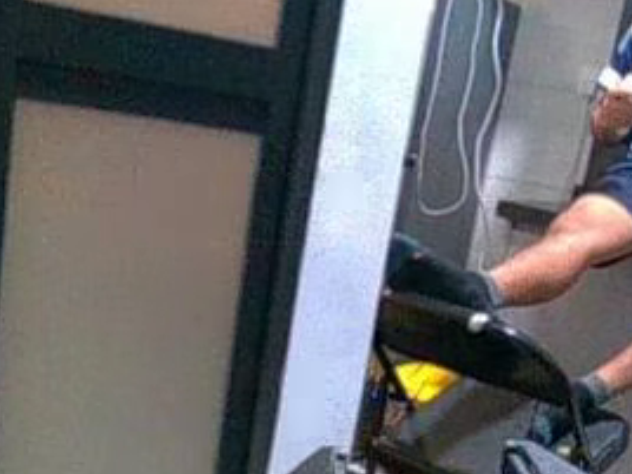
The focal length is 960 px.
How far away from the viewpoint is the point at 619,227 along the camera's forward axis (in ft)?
5.660

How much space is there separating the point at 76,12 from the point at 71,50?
0.110 ft

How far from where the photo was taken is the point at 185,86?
0.960m

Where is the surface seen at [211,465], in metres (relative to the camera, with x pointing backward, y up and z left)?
(-1.052, -0.256, 0.118)

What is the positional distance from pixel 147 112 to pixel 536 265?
86.9 centimetres

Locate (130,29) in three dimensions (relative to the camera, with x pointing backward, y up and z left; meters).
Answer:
(-0.927, 0.193, 0.174)

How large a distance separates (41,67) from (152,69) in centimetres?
10.3

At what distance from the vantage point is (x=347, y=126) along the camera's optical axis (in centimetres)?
107.8

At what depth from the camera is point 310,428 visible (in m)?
1.148

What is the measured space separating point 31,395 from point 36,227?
0.169 meters

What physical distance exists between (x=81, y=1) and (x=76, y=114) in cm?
10.1

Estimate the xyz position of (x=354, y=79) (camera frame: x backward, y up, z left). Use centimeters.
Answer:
(-106.7, 17.0, -4.2)

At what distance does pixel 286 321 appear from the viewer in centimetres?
104.8

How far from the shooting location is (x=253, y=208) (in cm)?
101.4

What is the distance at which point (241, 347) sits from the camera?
1.038 meters

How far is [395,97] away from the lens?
1142mm

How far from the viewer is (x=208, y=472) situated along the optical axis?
1.053 meters
